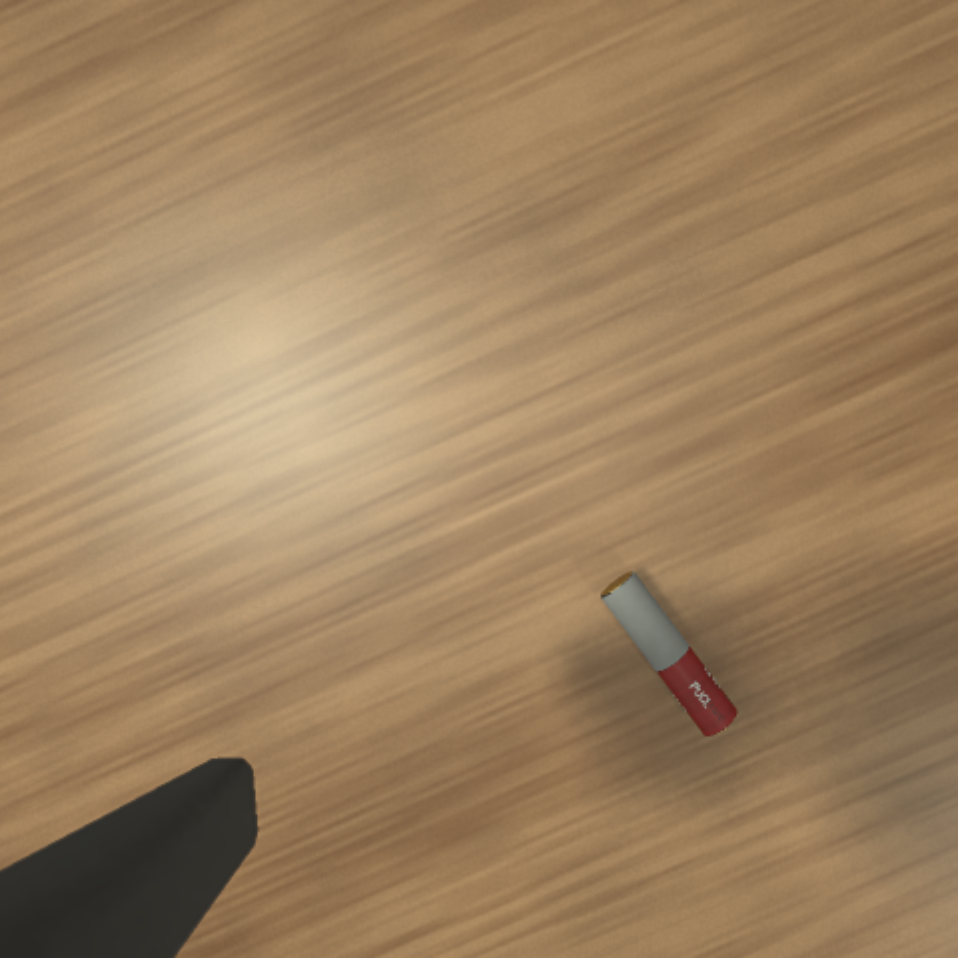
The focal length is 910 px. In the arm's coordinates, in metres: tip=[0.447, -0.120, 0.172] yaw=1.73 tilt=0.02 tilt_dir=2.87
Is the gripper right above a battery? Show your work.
Battery: at (669, 653)
Going straight down, the gripper lands at: (603, 618)
Offset right in the picture ≈ 0.016 m
Offset up in the picture ≈ -0.007 m
Picture right, in the arm's axes = (cos(yaw), sin(yaw)) = (cos(1.73), sin(1.73)) = (-0.159, 0.987)
Picture up, in the arm's axes = (-sin(yaw), cos(yaw)) = (-0.987, -0.159)
Move = offset right × picture right + offset up × picture up = 0.016 × (-0.159, 0.987) + (-0.007) × (-0.987, -0.159) = (0.004, 0.017) m
Target = tip + move = (0.447, -0.120) + (0.004, 0.017) = (0.451, -0.103) m
Distance to move = √(0.004² + 0.017²) = 0.017 m
Lined up (within 0.02 m)? 0.017 < 0.02, so yes
